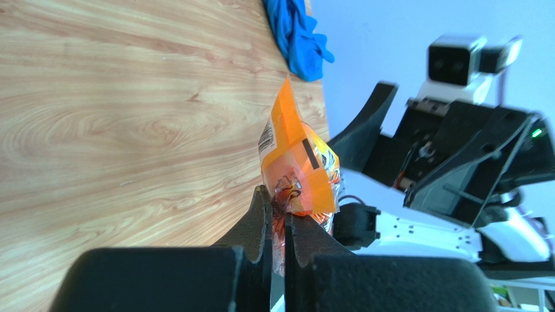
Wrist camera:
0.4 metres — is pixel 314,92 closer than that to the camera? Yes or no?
No

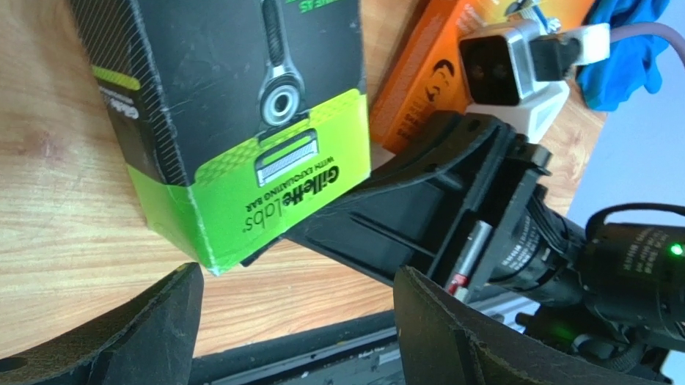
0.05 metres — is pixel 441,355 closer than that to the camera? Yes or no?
No

